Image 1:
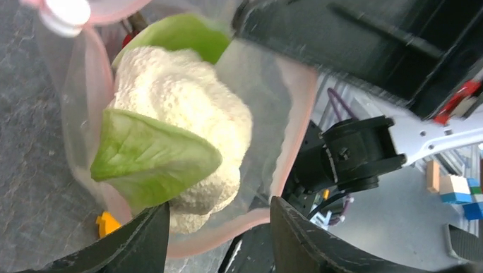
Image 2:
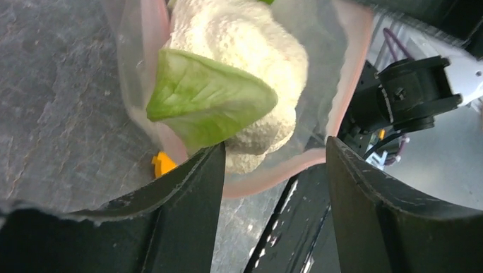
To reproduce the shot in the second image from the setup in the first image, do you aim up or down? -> down
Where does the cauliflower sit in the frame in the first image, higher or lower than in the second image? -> lower
